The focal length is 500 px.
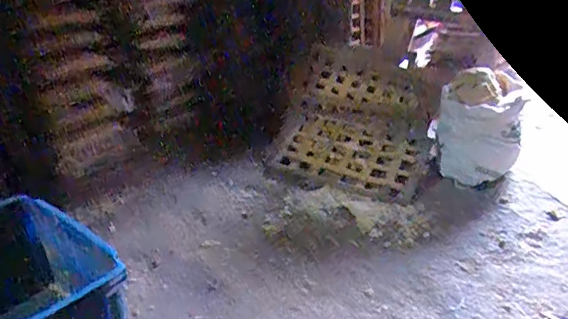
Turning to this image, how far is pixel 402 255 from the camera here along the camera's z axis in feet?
4.43

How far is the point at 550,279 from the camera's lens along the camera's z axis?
4.105 feet

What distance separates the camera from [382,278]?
127.4 centimetres

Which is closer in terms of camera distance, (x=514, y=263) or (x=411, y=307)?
(x=411, y=307)

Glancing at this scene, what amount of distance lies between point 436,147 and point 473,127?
0.15 m

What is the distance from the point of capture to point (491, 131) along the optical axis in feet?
5.38

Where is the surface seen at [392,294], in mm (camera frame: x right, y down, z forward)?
(265, 329, 1220)

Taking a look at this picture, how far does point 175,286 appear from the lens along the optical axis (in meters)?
1.25

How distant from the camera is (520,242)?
1387mm

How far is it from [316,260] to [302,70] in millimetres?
755

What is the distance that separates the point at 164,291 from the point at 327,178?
0.71 metres

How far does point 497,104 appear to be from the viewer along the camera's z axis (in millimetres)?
1621

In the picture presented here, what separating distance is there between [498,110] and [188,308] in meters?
1.14

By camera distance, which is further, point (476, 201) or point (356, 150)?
point (356, 150)

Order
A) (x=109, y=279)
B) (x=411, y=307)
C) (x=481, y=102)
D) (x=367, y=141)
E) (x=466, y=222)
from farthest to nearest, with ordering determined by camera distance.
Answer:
(x=367, y=141), (x=481, y=102), (x=466, y=222), (x=411, y=307), (x=109, y=279)

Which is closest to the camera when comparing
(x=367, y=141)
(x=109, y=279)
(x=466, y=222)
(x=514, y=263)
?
(x=109, y=279)

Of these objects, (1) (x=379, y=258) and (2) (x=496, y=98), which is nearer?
(1) (x=379, y=258)

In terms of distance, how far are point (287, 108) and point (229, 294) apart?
0.83m

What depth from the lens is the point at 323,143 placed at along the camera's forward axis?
1794 millimetres

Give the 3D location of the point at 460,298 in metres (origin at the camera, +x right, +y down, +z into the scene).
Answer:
(0.418, 0.329, 1.184)

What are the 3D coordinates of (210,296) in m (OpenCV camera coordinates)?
(-0.178, 0.332, 1.211)

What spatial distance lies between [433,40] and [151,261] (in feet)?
5.59

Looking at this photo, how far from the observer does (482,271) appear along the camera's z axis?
127.0cm
